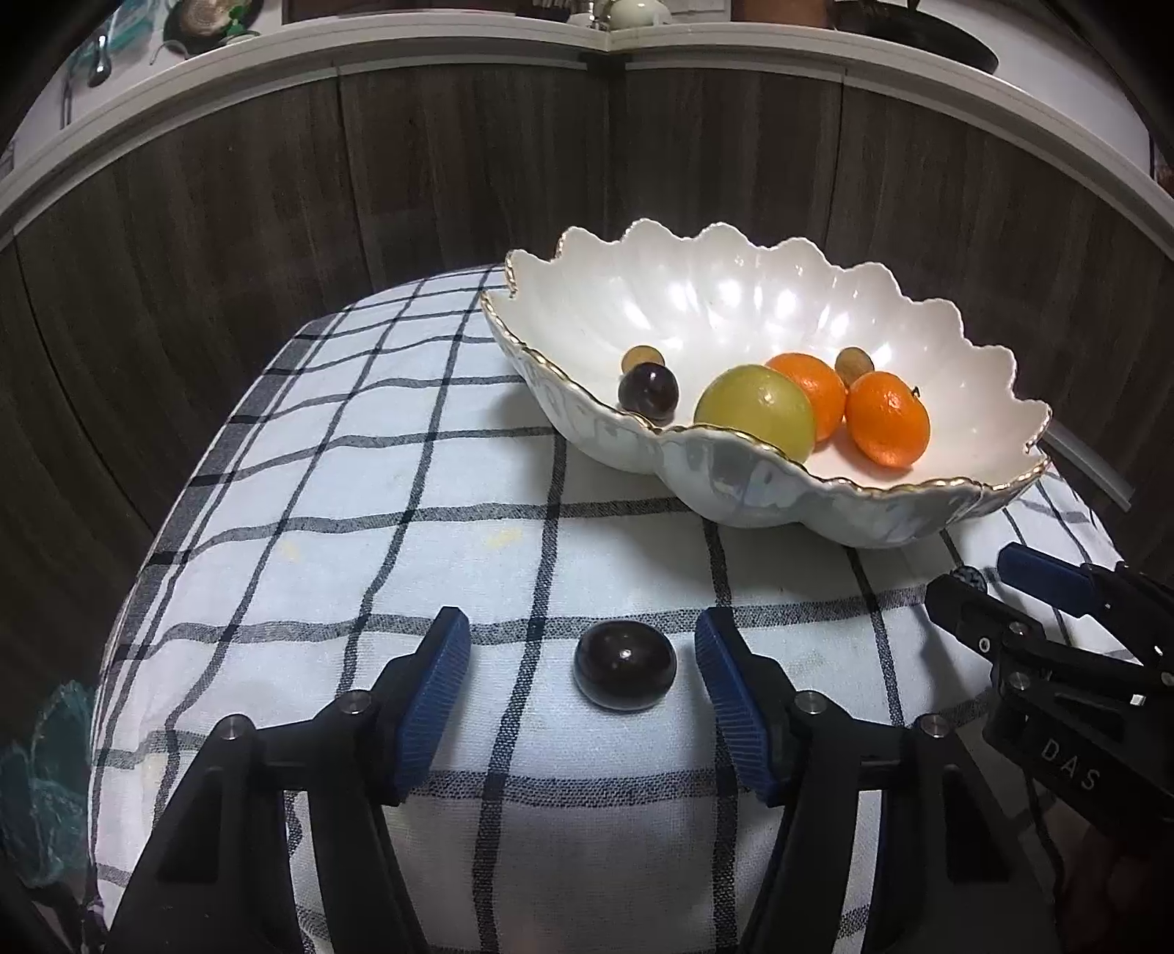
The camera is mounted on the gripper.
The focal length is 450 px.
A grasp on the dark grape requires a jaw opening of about 0.028 m.
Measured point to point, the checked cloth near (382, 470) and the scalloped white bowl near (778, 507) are 0.166 m apart.
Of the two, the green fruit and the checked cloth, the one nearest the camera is the green fruit.
